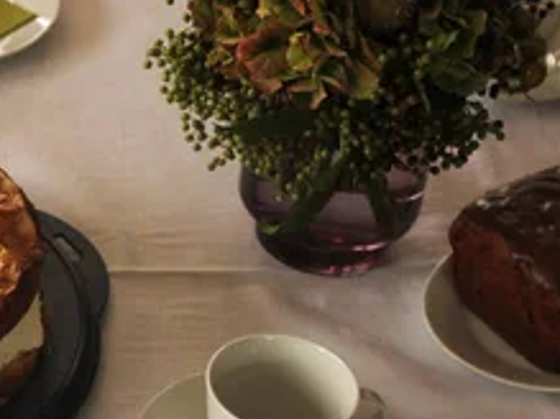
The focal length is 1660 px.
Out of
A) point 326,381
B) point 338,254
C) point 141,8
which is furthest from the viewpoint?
point 141,8

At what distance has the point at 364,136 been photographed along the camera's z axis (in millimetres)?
1154

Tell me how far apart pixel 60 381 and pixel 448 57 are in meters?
0.35

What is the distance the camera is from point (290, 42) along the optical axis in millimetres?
1130

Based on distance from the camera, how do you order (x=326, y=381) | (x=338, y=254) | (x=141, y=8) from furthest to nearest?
(x=141, y=8)
(x=338, y=254)
(x=326, y=381)

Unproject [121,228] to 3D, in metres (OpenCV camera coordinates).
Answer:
(-0.13, 0.02, 1.35)

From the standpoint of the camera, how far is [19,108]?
1.47 m

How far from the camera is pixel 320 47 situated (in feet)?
3.69

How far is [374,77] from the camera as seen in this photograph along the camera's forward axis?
1.12 m

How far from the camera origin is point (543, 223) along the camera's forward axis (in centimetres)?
125

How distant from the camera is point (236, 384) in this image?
1.10m

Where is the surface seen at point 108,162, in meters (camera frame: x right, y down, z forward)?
(-0.15, -0.04, 1.42)

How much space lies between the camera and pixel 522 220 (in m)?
1.25

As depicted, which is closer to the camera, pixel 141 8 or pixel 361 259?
pixel 361 259

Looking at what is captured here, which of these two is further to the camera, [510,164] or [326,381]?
[510,164]

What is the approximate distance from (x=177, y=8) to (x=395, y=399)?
0.56 metres

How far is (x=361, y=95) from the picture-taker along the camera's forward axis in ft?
3.69

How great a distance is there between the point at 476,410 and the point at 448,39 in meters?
0.28

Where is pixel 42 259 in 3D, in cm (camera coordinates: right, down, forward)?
(-17, 3, 115)

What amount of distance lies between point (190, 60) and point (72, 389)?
0.82 ft

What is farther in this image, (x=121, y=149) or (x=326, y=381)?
(x=121, y=149)

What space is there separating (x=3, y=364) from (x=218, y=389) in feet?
0.50

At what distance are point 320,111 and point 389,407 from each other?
0.22m
